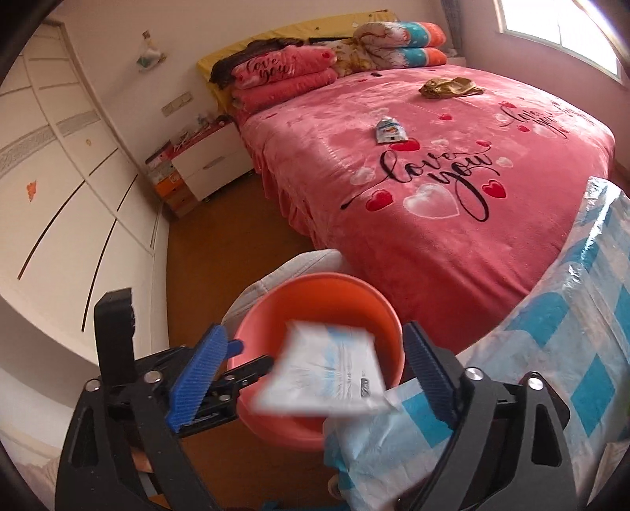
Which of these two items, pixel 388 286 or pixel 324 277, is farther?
pixel 388 286

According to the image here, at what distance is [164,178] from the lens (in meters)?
1.419

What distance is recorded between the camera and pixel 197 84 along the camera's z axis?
4.348 ft

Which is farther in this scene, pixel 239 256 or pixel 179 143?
pixel 179 143

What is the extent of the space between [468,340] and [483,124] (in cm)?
66.2

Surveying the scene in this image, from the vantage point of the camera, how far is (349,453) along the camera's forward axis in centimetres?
12.7

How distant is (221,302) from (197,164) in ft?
3.259

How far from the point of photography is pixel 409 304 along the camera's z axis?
1.107 feet

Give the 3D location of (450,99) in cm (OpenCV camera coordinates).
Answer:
(52.1, -63.3, 68.8)

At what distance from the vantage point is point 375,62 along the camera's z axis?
1.312 m

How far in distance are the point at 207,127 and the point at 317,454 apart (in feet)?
6.448

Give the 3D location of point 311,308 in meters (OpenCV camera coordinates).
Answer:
(-0.009, 0.071, 0.353)

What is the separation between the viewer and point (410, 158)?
1.608ft

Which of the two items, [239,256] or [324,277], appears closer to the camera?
[324,277]

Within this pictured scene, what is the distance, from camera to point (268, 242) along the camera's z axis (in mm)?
1172

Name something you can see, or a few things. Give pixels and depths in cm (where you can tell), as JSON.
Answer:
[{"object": "gold cloth", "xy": [449, 87], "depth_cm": 70.6}, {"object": "orange bucket", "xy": [315, 291], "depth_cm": 33.1}, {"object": "small wrapper", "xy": [389, 131], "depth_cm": 58.4}, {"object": "grey-white wipes pack", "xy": [327, 374]}, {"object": "pink bed", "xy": [453, 177], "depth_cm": 40.7}]

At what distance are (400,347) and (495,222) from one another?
0.266 meters

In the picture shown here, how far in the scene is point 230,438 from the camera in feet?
2.147
